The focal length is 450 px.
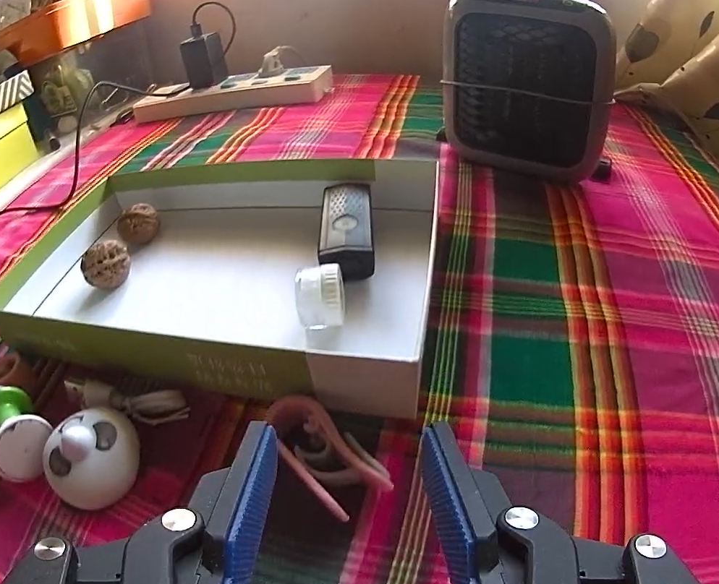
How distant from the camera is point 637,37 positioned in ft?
1.248

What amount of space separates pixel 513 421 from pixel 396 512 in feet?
0.190

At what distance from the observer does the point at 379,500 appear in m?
0.141

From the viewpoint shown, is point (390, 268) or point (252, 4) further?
point (252, 4)

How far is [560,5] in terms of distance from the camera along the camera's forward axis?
8.36 inches

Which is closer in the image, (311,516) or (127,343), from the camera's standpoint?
(311,516)

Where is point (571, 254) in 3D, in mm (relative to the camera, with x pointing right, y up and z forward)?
(120, 23, 232)

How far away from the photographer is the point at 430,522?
134mm

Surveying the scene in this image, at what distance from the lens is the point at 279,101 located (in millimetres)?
458

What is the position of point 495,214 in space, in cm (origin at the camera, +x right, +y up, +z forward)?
(8.3, 4.8, 26.3)

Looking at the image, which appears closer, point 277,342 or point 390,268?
point 277,342

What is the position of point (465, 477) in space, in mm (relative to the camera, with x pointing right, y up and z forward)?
(23, -40, 89)

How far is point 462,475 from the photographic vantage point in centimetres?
9.0

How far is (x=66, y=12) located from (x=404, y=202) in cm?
57.7

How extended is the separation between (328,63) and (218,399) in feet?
1.859

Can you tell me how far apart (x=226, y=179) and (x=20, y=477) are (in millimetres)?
214

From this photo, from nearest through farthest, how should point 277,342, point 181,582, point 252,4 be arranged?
point 181,582 < point 277,342 < point 252,4

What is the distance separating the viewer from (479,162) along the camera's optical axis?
0.306 m

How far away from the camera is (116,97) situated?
0.600 m

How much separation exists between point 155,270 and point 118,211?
0.320 feet

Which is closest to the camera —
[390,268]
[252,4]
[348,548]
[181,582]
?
[181,582]

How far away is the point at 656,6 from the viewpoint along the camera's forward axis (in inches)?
13.54

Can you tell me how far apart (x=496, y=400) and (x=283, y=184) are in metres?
0.184
